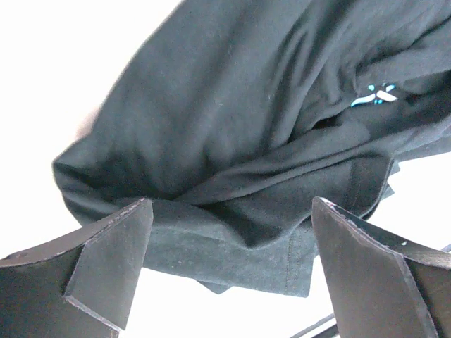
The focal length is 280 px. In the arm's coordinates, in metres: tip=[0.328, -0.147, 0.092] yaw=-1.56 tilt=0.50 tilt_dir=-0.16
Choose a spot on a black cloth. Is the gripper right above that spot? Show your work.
Black cloth: pixel (227, 123)
Going straight down, the gripper lands at: (223, 162)
Error right in the image ≈ 0.004 m
Error up in the image ≈ 0.028 m
Image right, in the arm's axes = (cos(yaw), sin(yaw)) = (cos(-1.56), sin(-1.56)) = (0.011, -1.000)
Image up, in the arm's axes = (-sin(yaw), cos(yaw)) = (1.000, 0.011)
Move = error right · image right + error up · image up = 0.004 · (0.011, -1.000) + 0.028 · (1.000, 0.011) = (0.028, -0.004) m
Target = tip + move = (0.328, -0.147) + (0.028, -0.004) = (0.356, -0.151) m
Length of the move = √(0.028² + (-0.004)²) = 0.028 m
Lined up (within 0.02 m)? 0.028 ≥ 0.02, so no
